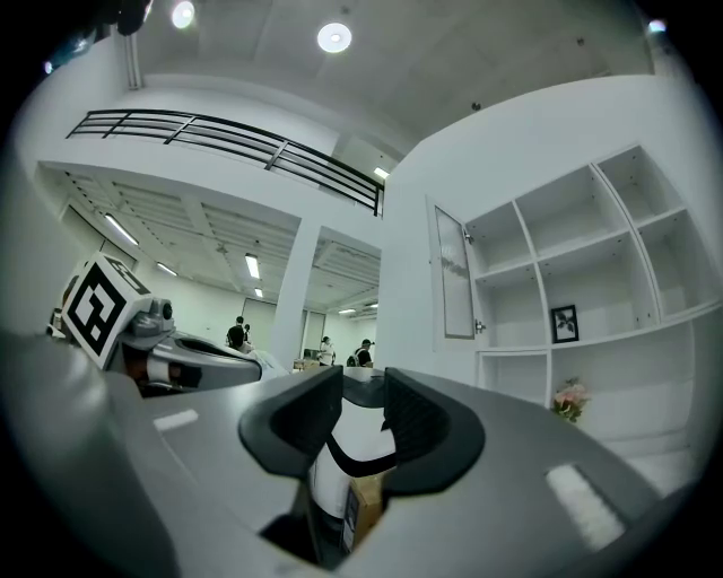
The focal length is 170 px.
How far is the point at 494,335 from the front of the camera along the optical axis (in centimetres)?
70.8

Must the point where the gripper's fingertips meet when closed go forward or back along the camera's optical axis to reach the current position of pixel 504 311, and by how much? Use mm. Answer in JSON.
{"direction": "forward", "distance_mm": 608}

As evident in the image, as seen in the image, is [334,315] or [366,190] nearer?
[366,190]

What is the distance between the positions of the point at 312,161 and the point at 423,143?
4.805 ft

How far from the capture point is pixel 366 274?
124.76 inches

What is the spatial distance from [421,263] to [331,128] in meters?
3.259

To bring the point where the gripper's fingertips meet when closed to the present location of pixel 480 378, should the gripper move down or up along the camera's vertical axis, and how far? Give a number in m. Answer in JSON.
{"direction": "down", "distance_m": 0.329}

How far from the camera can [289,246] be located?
2515mm

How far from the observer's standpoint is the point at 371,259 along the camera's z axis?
2.650 metres

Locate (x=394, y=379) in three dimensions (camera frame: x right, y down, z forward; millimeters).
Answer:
(18, 56, 93)

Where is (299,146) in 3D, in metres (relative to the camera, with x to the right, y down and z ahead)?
(-0.885, -1.929, 1.890)

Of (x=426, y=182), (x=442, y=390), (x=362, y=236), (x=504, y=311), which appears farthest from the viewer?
(x=362, y=236)

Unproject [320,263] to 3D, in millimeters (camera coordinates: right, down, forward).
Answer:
(-697, -345, 2664)

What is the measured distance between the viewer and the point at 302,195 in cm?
158.9

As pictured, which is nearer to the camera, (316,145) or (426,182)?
(426,182)

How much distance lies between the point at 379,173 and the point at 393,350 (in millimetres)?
4199

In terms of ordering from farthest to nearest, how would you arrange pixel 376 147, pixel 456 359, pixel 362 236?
pixel 376 147 > pixel 362 236 > pixel 456 359

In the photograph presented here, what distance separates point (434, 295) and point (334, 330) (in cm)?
524.3

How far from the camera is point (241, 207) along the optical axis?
1410mm

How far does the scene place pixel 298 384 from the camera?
71 mm

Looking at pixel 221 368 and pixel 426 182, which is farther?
pixel 426 182

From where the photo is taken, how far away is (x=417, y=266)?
4.579 ft

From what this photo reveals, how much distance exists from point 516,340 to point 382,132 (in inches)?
156.45

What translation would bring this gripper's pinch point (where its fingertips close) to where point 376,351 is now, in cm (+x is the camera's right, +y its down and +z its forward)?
(13.5, 60.4, 150.1)

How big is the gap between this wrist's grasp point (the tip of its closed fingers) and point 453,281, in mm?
611

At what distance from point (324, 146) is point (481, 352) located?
3459mm

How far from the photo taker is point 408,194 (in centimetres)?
173.8
